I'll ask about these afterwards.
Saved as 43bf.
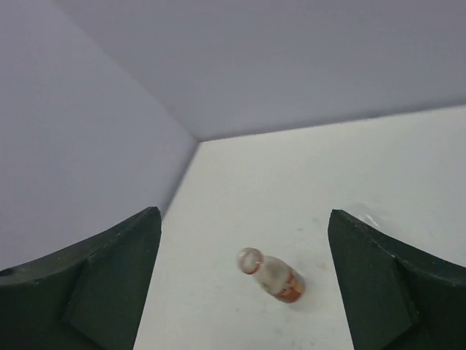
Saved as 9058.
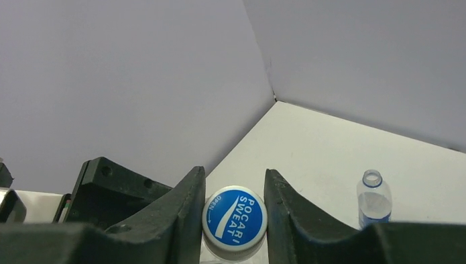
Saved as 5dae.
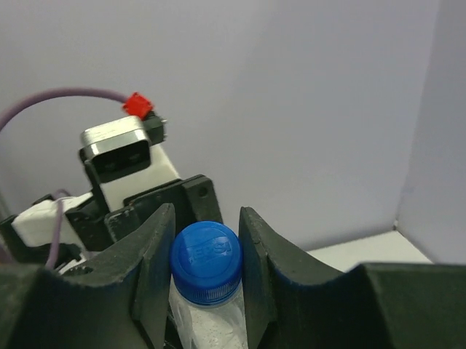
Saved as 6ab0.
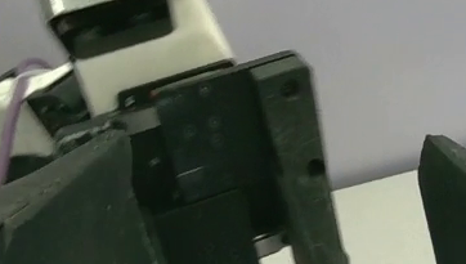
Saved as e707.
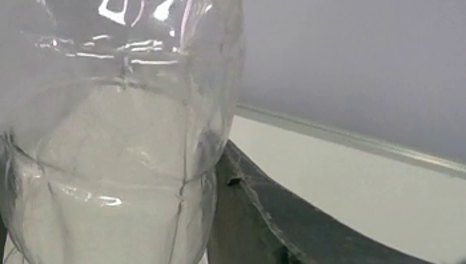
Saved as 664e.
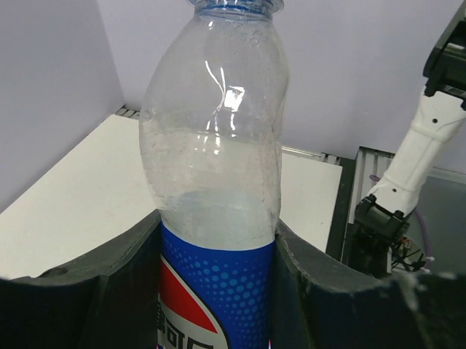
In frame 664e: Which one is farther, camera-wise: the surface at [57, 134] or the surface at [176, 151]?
It's the surface at [57, 134].
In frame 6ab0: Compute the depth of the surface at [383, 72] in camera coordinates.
The camera is 0.805 meters from the surface at [383, 72].
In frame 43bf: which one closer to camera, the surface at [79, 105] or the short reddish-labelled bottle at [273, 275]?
Pretty sure it's the short reddish-labelled bottle at [273, 275].
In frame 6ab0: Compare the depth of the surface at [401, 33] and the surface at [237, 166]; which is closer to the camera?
The surface at [237, 166], by the look of it.
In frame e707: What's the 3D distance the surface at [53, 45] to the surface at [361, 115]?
The distance is about 0.872 meters.
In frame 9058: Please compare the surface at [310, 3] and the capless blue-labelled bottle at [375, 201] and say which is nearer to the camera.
The capless blue-labelled bottle at [375, 201] is nearer.
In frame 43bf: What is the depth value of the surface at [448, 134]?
0.555 meters, roughly.
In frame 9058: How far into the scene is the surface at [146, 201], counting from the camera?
0.218 meters.
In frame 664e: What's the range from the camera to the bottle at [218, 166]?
About 0.090 meters.
